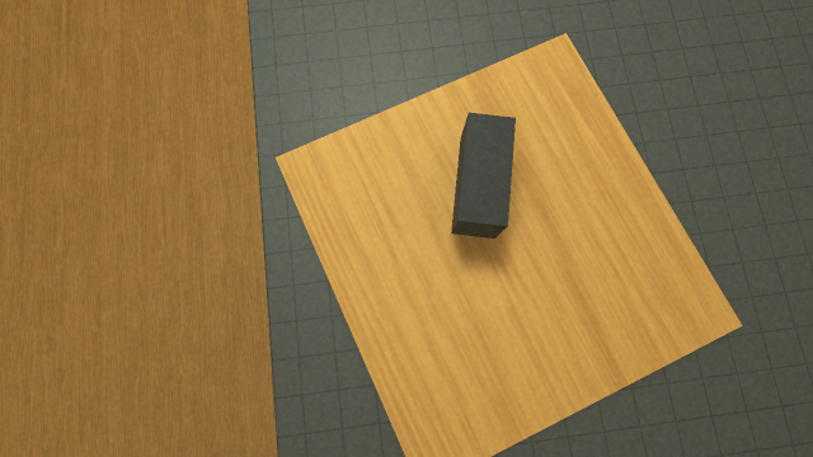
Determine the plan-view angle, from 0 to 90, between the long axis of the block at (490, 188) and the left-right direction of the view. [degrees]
83°
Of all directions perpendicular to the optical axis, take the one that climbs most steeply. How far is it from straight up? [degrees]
78°
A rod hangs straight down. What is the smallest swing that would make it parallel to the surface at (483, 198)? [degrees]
90°
